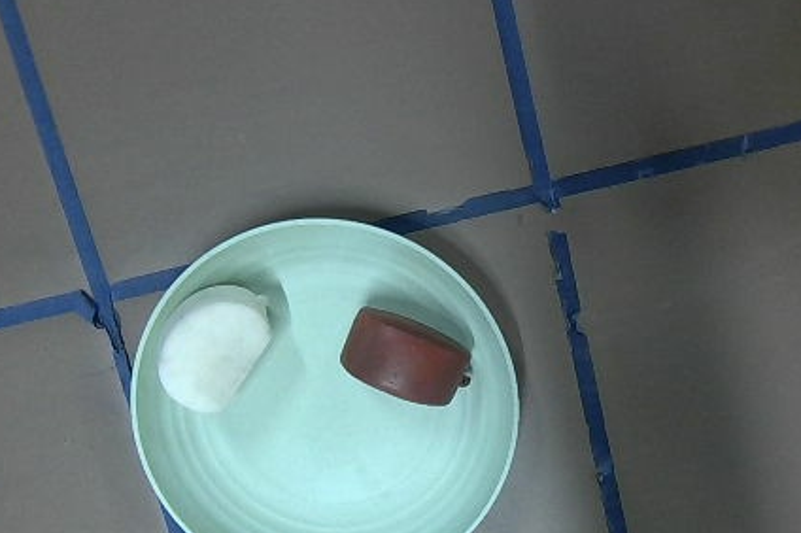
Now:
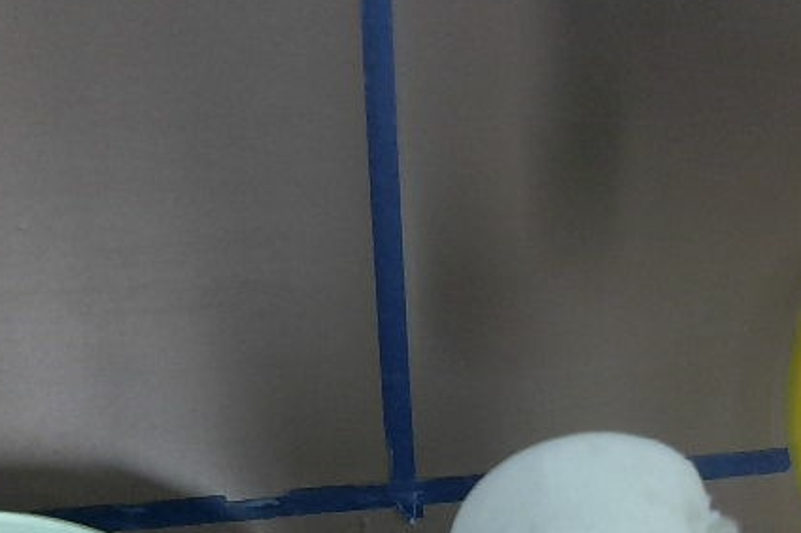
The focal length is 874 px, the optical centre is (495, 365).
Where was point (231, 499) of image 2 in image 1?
[430, 211]
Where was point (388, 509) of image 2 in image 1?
[536, 204]
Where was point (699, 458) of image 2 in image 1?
[755, 131]
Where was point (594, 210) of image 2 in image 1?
out of view
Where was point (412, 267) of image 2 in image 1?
[523, 26]
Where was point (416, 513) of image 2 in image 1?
[555, 204]
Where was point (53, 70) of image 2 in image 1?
out of view
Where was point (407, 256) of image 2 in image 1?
[518, 19]
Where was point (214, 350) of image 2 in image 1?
[405, 109]
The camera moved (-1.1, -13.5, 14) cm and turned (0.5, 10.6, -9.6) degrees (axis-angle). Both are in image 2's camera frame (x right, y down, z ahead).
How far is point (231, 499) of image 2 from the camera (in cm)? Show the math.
Match in image 1: (430, 211)
Lens distortion: small
With the camera's turn undone = (430, 211) rotated by (-0.5, -10.6, 9.6) degrees = (291, 192)
Shift in y = 192 - 499 = -307 px
Pixels from centre = 192 - 365 = -173 px
Depth = (focal length * move down - pixels from centre * move ahead) / shift = (874 * (-13.5) - (-173) * 14) / (-307) = (-11799 - (-2422)) / (-307) = -9377 / (-307) = 30.5 cm
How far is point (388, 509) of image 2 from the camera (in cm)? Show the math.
Match in image 1: (536, 204)
Lens distortion: small
With the camera's turn undone = (536, 204) rotated by (-0.5, -10.6, 9.6) degrees = (400, 207)
Shift in y = 207 - 509 = -302 px
Pixels from centre = 207 - 365 = -158 px
Depth = (focal length * move down - pixels from centre * move ahead) / shift = (874 * (-13.5) - (-158) * 14) / (-302) = (-11799 - (-2212)) / (-302) = -9587 / (-302) = 31.7 cm
